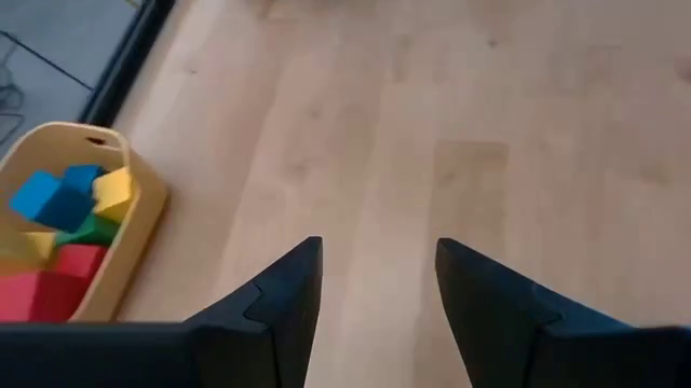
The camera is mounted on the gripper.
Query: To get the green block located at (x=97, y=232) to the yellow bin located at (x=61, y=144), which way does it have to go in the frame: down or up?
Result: Up.
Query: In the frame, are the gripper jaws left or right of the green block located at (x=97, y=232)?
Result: Right.
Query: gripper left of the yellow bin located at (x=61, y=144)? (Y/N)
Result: N.
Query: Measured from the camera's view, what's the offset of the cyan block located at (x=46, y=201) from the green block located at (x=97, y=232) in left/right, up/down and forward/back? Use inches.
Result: Left 0.6 inches, up 0.9 inches and back 1.0 inches.
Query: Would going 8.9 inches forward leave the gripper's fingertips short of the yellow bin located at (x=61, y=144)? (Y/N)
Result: N.
